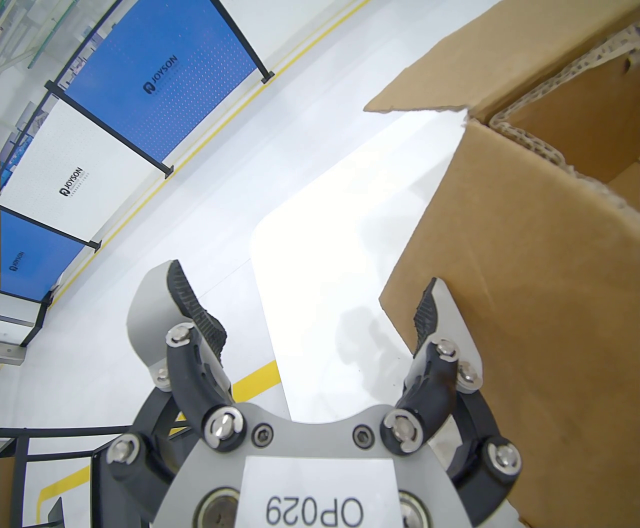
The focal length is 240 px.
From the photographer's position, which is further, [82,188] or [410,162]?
[82,188]

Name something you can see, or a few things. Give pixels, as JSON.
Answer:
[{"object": "box", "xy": [524, 300]}]

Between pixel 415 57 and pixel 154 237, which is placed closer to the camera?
pixel 415 57

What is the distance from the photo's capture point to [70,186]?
2.318 meters

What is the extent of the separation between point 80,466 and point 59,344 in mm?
1483

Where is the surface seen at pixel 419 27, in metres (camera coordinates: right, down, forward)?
(0.707, -1.577, 1.438)

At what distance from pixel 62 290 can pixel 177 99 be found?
2.827m

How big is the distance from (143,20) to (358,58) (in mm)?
1683

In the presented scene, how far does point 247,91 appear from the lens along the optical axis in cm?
226.5

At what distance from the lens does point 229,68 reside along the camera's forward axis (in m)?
2.071

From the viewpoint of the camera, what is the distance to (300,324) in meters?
0.536

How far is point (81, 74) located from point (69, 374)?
2.605 metres

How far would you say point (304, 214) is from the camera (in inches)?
25.98

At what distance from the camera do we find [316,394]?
460mm

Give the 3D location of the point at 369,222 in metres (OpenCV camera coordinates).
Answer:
(0.135, -0.110, 0.554)

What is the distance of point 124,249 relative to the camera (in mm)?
2365

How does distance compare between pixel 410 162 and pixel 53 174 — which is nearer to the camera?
pixel 410 162

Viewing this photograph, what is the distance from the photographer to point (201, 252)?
5.602 ft
